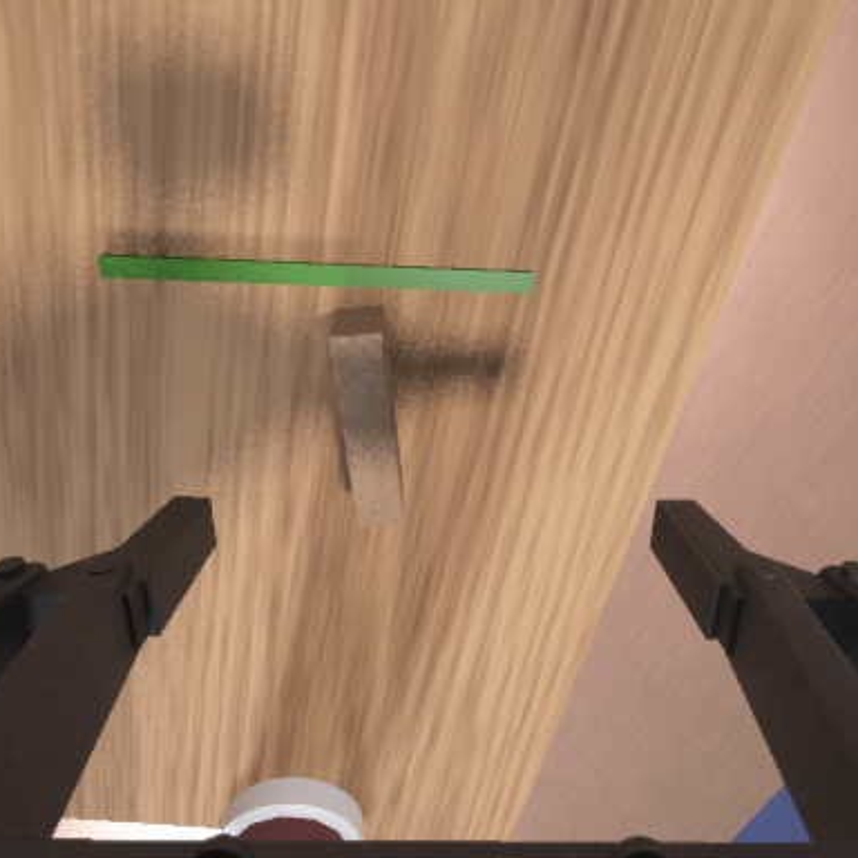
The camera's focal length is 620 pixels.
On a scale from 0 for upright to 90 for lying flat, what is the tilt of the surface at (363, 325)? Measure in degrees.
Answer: About 1 degree
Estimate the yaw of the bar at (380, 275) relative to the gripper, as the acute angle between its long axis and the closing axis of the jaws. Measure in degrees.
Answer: About 2 degrees
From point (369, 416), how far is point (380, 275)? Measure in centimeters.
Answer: About 6.0cm
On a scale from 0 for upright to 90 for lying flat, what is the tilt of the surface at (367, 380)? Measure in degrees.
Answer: About 90 degrees
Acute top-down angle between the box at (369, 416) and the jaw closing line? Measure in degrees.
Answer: About 86 degrees
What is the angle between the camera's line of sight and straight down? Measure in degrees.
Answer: About 25 degrees
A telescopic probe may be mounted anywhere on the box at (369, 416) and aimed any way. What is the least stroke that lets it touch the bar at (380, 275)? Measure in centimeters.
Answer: About 0.8cm
